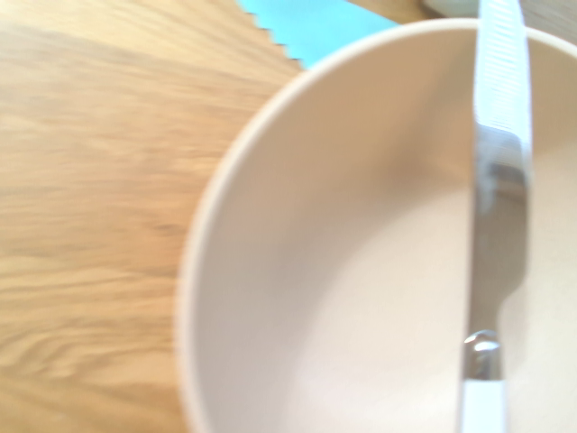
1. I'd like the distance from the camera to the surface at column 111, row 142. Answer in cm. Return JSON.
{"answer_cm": 20}
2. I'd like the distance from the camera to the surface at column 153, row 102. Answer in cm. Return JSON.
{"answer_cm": 21}
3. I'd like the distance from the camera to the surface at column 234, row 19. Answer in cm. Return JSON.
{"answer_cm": 22}
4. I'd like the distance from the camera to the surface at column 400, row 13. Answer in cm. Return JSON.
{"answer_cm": 24}
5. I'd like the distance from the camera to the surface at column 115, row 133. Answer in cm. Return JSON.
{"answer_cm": 20}
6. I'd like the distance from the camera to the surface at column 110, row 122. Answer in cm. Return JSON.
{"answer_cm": 20}
